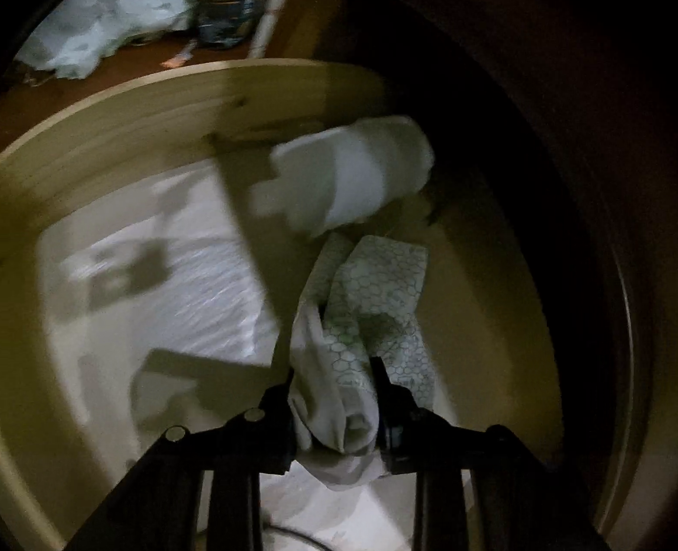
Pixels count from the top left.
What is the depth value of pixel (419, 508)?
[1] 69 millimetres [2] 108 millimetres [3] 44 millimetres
[3] 44 millimetres

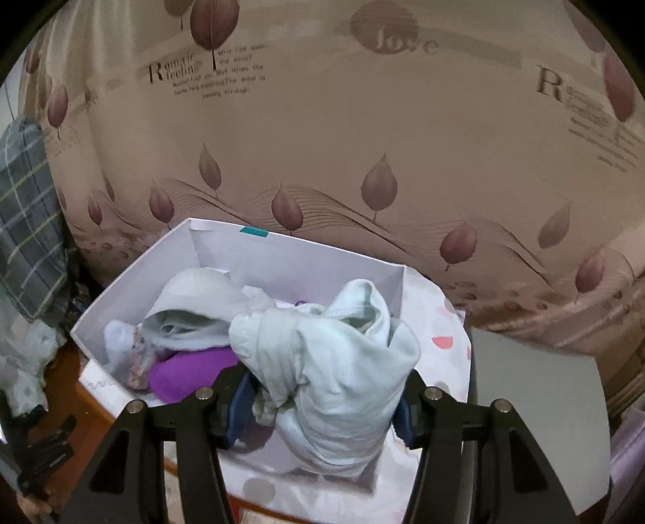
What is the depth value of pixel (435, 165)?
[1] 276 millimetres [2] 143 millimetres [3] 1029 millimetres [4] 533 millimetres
[1] 276 millimetres

